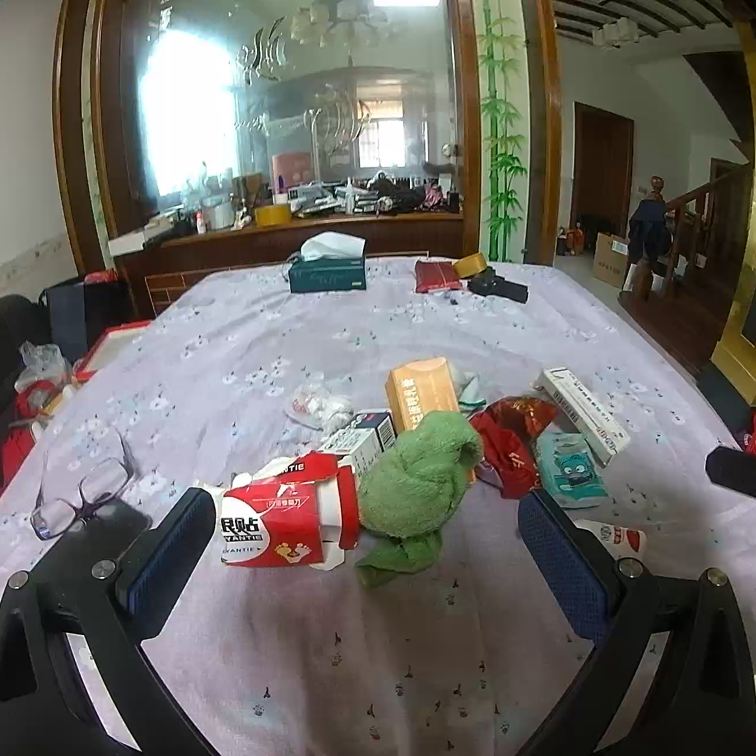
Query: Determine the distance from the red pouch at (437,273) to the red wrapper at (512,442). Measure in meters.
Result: approx. 0.469 m
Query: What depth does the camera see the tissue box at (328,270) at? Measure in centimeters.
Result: approx. 63.6 cm
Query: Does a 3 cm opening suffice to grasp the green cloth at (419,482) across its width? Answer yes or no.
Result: no
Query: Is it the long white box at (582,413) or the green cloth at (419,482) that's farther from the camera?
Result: the long white box
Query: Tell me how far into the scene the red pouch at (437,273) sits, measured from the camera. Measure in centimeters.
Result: approx. 67.0 cm
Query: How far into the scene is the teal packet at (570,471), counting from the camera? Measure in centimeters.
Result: approx. 25.3 cm
